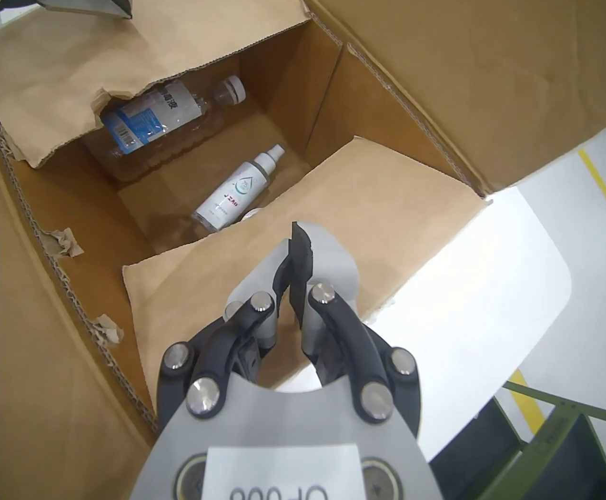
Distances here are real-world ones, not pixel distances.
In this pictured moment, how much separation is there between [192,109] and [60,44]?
0.123 m

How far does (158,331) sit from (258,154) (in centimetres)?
23.7

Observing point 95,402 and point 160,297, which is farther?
point 160,297

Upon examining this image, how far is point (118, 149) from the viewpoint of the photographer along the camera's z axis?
0.701 ft

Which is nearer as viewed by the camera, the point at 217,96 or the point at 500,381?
the point at 217,96

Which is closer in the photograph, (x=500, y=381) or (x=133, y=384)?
(x=133, y=384)

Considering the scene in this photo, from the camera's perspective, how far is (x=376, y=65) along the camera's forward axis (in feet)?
0.500

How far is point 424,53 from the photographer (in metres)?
0.133

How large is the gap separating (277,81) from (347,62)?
10.6cm

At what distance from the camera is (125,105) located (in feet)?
0.689

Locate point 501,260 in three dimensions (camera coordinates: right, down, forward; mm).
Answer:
(295, 17, 332)

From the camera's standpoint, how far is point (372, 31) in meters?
0.144

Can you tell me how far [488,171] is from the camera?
14.4cm

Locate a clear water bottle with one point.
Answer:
(165, 117)

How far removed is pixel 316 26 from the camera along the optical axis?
16.0 centimetres

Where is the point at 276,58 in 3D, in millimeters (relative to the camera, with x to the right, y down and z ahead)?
(-27, -192, 214)

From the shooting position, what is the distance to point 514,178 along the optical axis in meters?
0.137

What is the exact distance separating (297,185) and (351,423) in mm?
164
